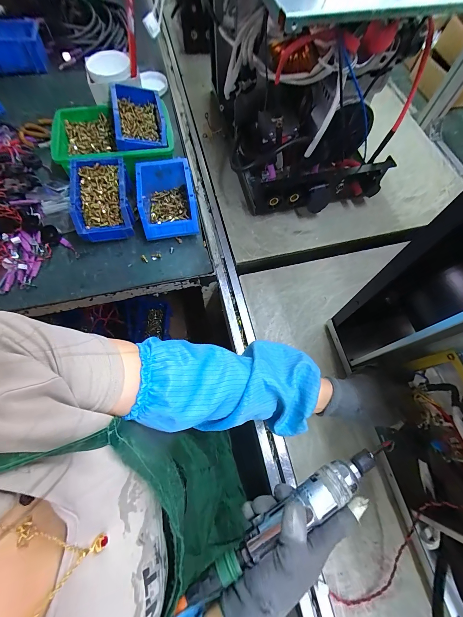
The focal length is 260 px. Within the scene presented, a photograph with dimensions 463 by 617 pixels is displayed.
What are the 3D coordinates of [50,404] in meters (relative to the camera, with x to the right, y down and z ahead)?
(-0.133, 0.070, 0.188)

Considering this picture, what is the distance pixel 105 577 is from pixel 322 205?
0.634m

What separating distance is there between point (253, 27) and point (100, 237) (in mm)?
463

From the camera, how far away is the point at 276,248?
0.559 metres

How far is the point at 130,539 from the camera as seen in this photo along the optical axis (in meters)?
0.207

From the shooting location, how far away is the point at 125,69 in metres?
0.586

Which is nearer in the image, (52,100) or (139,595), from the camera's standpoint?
(139,595)

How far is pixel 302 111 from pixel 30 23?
0.719m

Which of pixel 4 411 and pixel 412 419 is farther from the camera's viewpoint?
pixel 412 419

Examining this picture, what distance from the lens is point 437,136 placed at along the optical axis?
2.336 feet

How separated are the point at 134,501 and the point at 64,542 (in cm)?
6.2

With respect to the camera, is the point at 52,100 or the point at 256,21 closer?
the point at 256,21

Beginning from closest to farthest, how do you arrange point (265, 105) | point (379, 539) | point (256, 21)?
point (379, 539) < point (256, 21) < point (265, 105)

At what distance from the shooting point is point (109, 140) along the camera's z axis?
60.0 centimetres

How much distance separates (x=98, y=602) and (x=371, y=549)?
0.375 metres

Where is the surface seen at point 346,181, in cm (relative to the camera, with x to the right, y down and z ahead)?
(24.2, -26.7, 53.9)

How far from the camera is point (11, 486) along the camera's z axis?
0.149 meters

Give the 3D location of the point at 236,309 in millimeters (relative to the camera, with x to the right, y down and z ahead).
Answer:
(10, 2, 515)

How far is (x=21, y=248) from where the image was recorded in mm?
499

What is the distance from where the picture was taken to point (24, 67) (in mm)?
707

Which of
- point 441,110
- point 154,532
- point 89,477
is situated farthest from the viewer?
point 441,110

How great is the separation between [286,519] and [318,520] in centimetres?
5.5

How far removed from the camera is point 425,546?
333 mm
